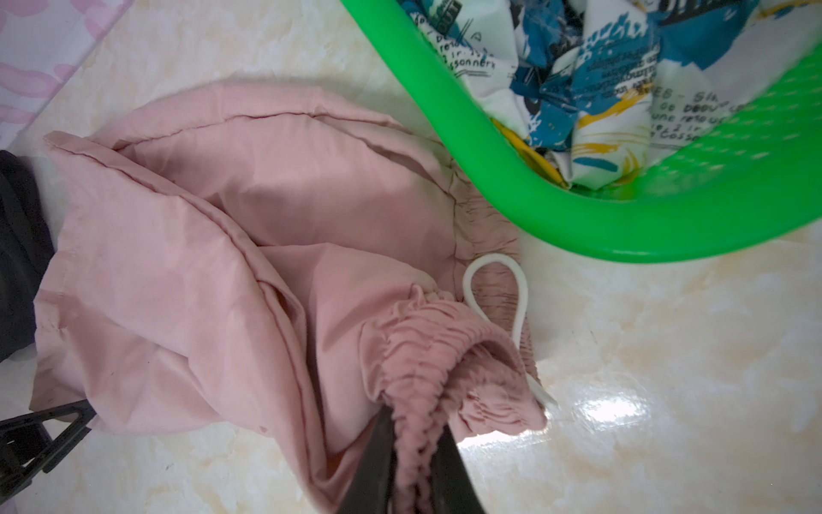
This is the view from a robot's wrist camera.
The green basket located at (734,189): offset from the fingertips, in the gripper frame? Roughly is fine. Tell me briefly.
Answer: You'd move 0.10 m right, 0.07 m up and 0.02 m forward.
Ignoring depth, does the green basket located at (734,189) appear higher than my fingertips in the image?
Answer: Yes.
